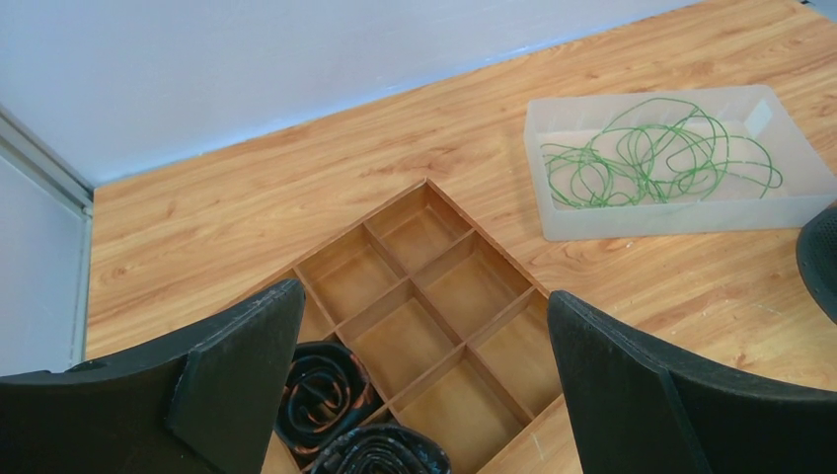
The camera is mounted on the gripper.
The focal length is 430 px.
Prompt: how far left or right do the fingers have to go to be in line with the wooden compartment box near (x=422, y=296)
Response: 0.5 centimetres to the left

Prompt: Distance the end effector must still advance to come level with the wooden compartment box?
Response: approximately 14.8 centimetres

